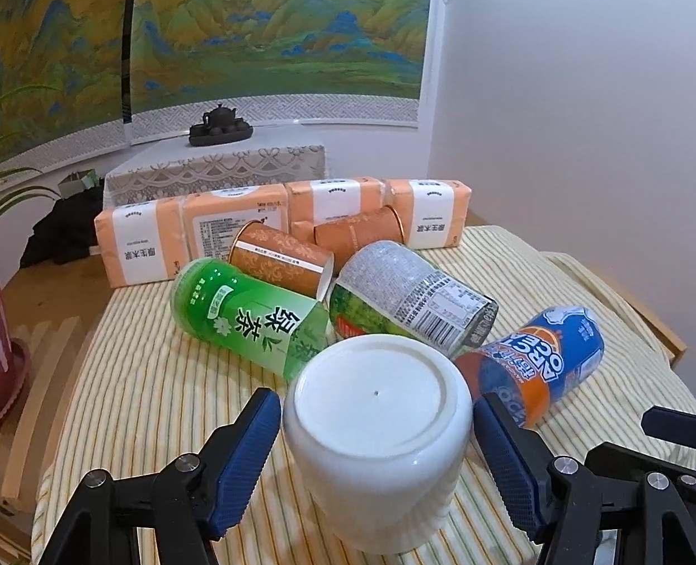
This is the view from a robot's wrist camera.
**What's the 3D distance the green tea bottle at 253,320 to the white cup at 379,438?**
145 mm.

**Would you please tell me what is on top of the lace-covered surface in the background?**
It is a dark teapot on a tray.

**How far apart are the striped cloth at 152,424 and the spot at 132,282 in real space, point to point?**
204 mm.

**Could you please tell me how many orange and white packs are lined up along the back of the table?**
Four packs

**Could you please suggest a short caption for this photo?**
Robot gripper at a cluttered table

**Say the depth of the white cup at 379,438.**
96 mm.

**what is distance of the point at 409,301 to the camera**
211 mm.

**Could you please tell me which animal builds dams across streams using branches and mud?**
Beavers build dams across streams using branches and mud.

